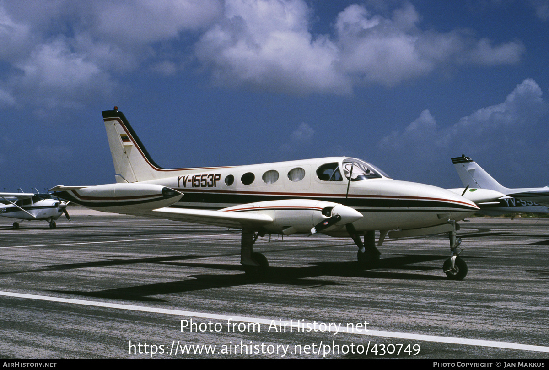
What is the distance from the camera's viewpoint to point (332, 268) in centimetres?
1402

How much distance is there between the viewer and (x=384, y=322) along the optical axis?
23.9ft

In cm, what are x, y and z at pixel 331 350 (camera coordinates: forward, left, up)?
(590, -70, -204)

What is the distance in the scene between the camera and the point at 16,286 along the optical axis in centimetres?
1087

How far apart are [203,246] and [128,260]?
19.0 ft

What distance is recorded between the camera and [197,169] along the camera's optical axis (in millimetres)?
14656

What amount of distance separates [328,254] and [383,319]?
415 inches

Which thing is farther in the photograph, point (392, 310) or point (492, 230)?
point (492, 230)

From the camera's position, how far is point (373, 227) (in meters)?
12.0

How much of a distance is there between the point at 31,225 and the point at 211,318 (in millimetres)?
38830

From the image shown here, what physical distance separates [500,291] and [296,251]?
33.0 ft

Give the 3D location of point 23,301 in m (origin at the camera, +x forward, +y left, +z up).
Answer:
(9.13, 4.79, -2.22)

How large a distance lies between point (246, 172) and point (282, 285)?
3742 mm

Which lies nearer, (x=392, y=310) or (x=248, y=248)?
(x=392, y=310)

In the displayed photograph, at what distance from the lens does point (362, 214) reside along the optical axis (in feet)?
38.8

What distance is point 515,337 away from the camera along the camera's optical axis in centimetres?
632

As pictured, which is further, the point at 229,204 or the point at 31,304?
the point at 229,204

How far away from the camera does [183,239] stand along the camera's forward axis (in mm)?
25891

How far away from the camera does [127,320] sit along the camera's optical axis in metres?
7.48

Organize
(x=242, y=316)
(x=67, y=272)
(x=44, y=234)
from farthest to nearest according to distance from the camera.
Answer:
1. (x=44, y=234)
2. (x=67, y=272)
3. (x=242, y=316)

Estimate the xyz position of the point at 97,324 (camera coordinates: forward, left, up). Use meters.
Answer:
(7.21, 2.66, -2.11)

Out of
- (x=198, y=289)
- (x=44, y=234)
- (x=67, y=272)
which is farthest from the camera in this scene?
(x=44, y=234)

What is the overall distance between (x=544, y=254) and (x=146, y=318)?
49.2ft
